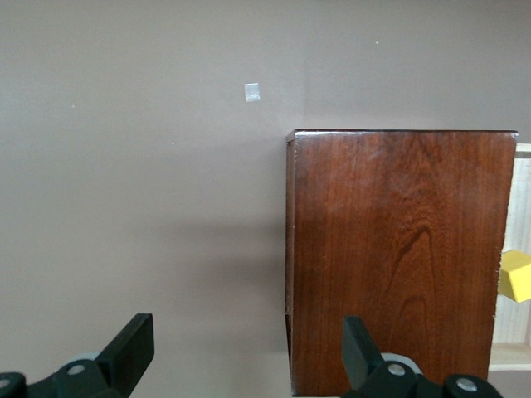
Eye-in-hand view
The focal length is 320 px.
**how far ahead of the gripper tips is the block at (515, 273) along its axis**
Approx. 27.2 cm.

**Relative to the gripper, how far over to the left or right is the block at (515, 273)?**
It's 35.1 cm right.

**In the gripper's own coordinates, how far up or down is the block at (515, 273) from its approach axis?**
It's 5.9 cm down in the gripper's frame.

